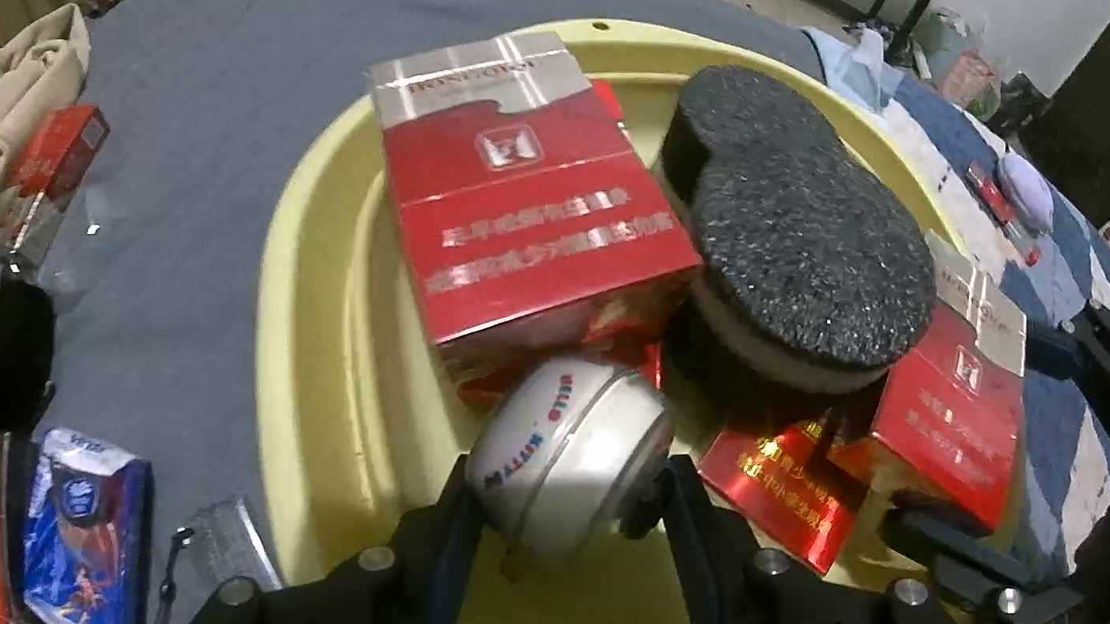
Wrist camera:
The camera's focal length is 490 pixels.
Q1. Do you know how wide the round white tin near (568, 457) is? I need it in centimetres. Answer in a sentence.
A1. The real-world width of the round white tin near (568, 457) is close to 4.5 cm.

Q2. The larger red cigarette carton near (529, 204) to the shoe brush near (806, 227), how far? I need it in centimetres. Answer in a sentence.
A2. The estimated distance from the shoe brush near (806, 227) to the larger red cigarette carton near (529, 204) is 6.7 cm.

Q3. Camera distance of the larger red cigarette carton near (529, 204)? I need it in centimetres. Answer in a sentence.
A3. The photo places the larger red cigarette carton near (529, 204) at a depth of 9.6 cm.

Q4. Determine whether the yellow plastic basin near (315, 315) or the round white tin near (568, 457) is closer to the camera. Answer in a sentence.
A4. Between the yellow plastic basin near (315, 315) and the round white tin near (568, 457), the one that comes first in depth is the round white tin.

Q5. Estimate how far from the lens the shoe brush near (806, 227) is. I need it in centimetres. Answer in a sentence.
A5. In this image, the depth of the shoe brush near (806, 227) is roughly 10.7 cm.

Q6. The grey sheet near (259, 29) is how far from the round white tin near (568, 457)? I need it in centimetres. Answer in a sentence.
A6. Between the round white tin near (568, 457) and the grey sheet near (259, 29), the distance is 27.8 cm.

